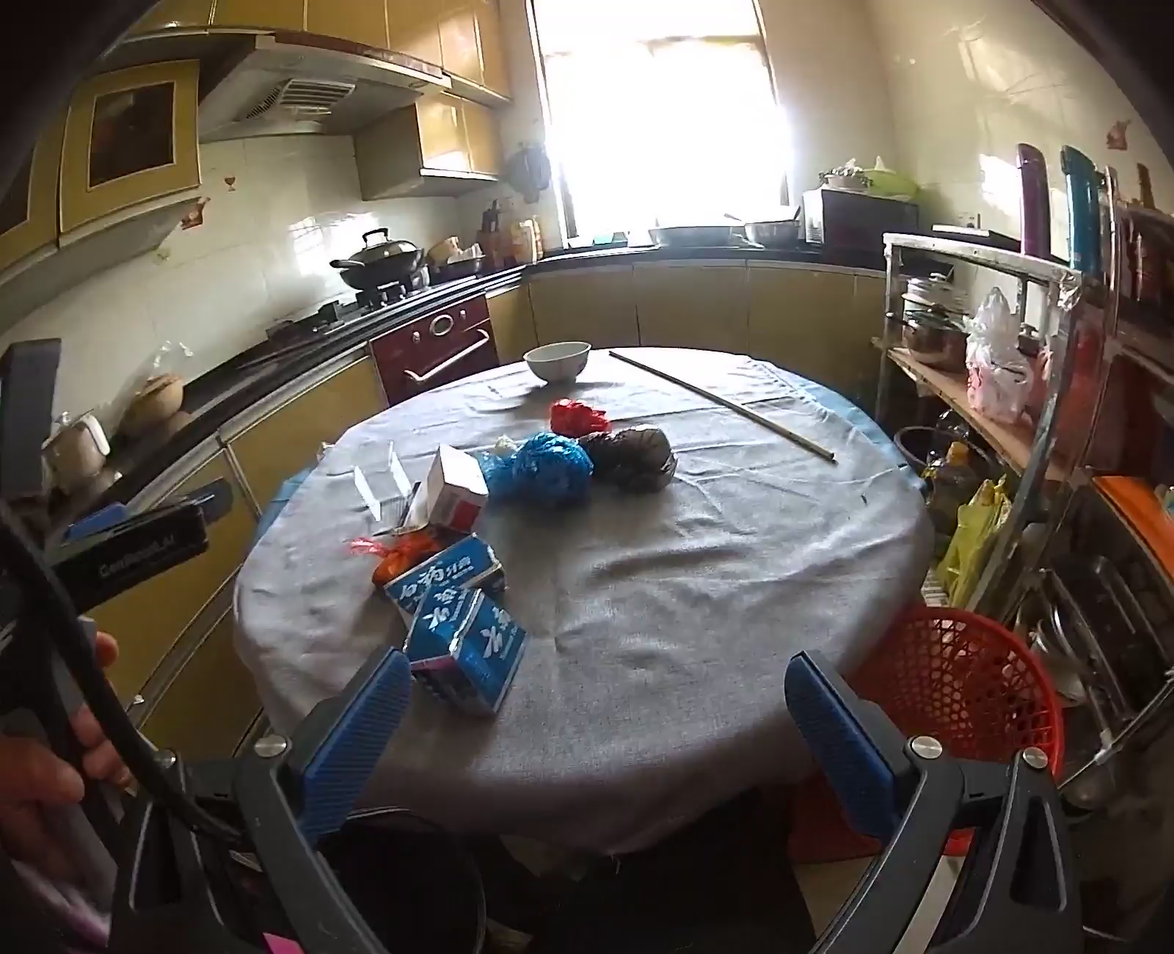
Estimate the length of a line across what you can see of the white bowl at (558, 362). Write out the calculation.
Actual size ≈ 10.3 cm
Edges: (526, 363), (587, 363)
Size in the image = 587 - 526 = 61 px
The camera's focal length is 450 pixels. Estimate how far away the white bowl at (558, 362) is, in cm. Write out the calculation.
Distance from the camera = focal length * actual size / size in the image = 450 * 10.3 / 61 = 76.0 cm
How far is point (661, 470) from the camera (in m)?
0.464
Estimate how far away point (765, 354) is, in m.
1.547
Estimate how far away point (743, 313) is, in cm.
149.3
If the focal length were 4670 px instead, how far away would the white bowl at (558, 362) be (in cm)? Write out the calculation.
Distance from the camera = focal length * actual size / size in the image = 4670 * 10.3 / 61 = 788.5 cm
